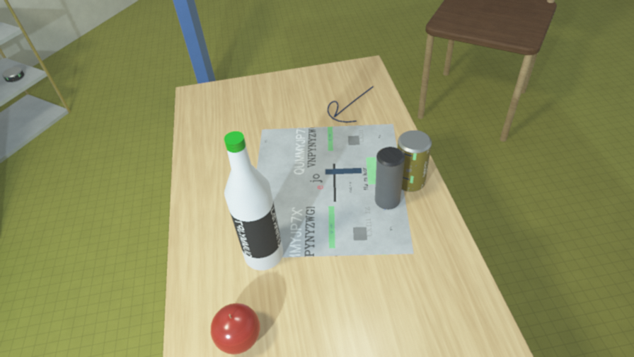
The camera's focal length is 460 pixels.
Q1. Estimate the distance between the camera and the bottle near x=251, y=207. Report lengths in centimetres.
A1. 74.5 cm

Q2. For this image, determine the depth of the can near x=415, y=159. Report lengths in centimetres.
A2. 91.1 cm

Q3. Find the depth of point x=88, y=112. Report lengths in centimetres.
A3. 237.6 cm

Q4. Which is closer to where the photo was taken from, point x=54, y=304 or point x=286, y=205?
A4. point x=286, y=205

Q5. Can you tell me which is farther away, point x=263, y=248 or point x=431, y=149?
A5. point x=431, y=149

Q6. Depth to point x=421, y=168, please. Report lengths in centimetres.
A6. 93.3 cm

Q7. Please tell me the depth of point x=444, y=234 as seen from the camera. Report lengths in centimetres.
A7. 90.7 cm

